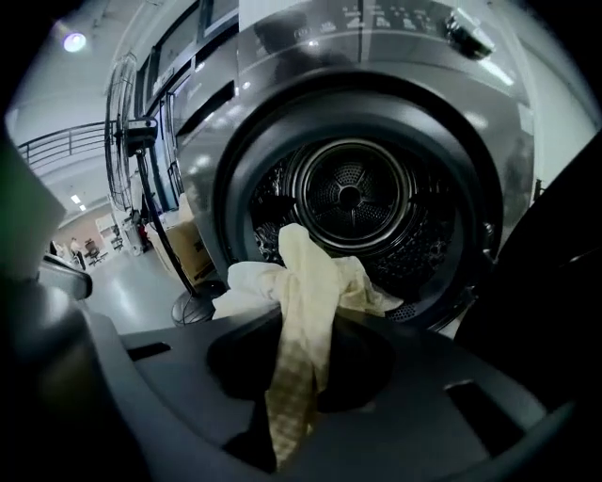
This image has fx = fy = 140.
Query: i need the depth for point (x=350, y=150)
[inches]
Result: around 19.7in
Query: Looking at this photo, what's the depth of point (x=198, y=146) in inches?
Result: around 6.6in
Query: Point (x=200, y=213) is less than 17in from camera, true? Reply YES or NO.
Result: YES
